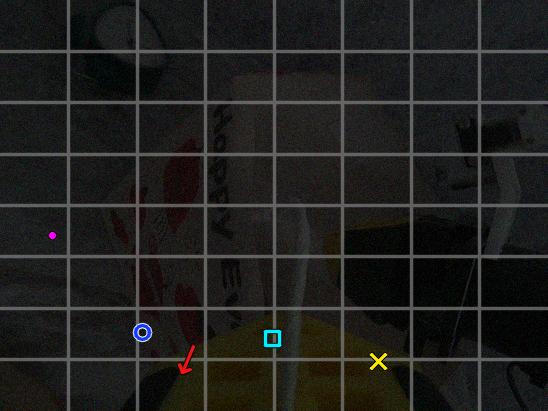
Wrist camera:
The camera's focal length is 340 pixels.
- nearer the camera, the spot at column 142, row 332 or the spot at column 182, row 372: spot at column 182, row 372
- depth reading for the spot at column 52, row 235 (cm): 31.5
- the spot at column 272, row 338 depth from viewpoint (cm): 7.4
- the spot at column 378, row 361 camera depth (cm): 6.4
